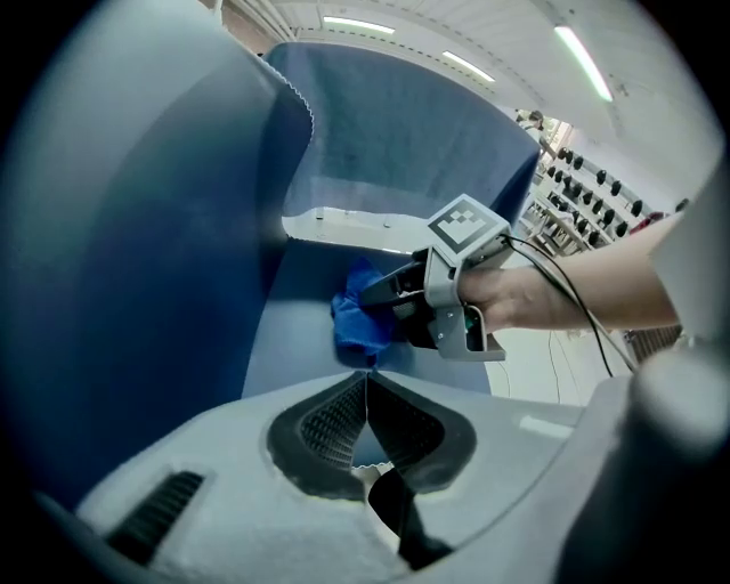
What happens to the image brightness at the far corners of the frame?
It falls off to black.
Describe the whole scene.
A fisheye view looks past a pale gripper with dark, textured jaws towards a blue-grey surface with raised panels around it. A person's arm reaches in from the right with a hand-held gripper, which is at a crumpled blue cloth. Behind are a white ceiling with strip lights and racks holding rows of dark objects.
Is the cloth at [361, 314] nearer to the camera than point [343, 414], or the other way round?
point [343, 414]
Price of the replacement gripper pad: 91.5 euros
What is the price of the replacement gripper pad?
91.5 euros
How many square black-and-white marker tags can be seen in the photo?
There is one square black-and-white marker tag.
